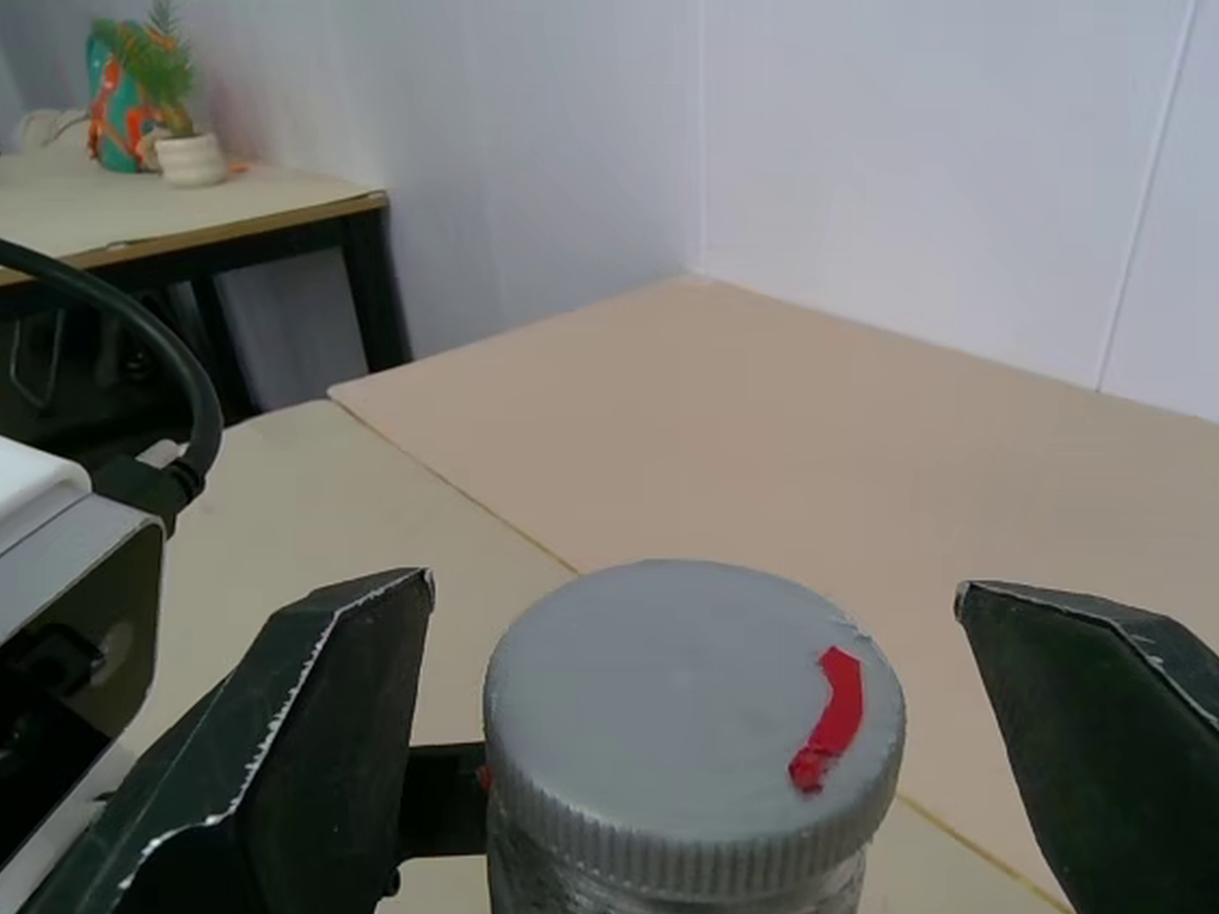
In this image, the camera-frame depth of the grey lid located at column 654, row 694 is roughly 3 in.
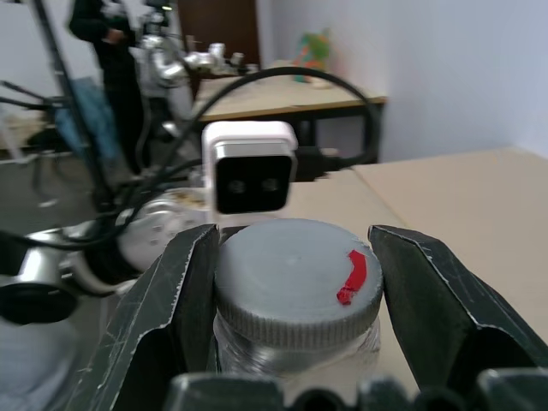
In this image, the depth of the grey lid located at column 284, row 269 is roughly 3 in.
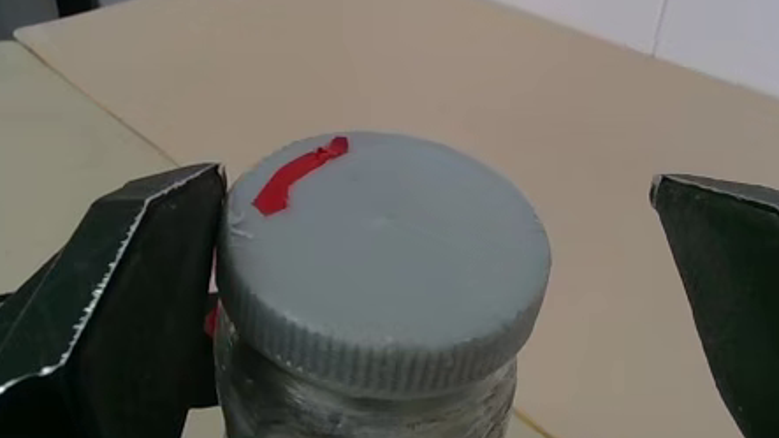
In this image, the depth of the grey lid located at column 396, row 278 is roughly 3 in.
